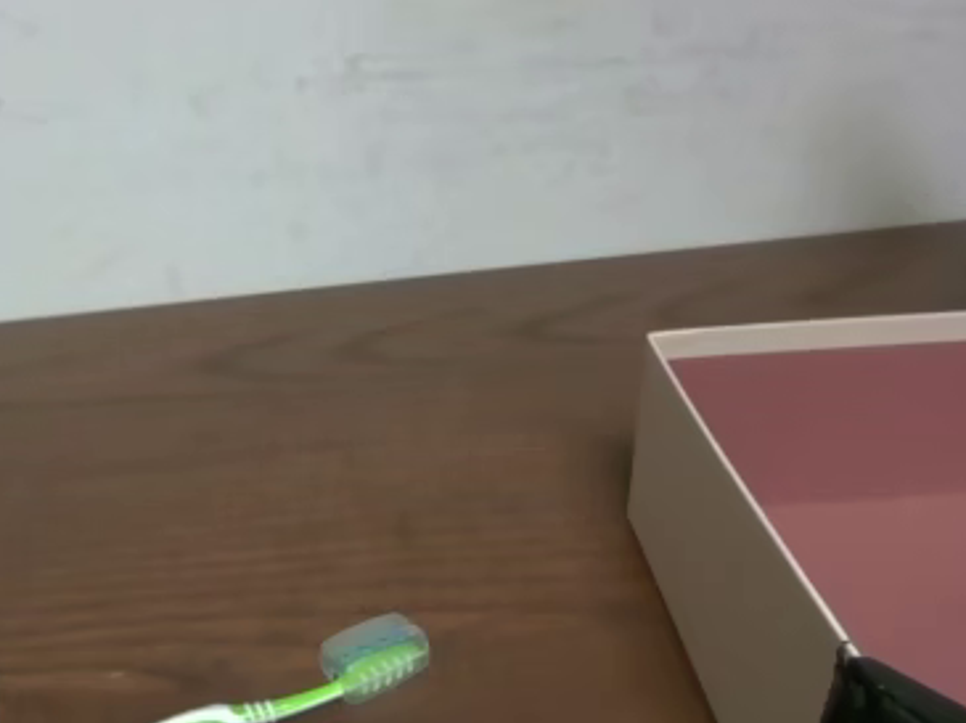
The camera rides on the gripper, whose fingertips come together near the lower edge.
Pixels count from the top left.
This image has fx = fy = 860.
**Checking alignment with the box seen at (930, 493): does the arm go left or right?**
Right

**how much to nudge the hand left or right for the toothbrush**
Left: 0.6 cm

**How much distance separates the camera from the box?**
39.0 cm

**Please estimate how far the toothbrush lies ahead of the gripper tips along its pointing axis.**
17.1 cm

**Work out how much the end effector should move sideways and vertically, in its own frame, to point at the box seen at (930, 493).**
Right: 24.5 cm, down: 13.6 cm

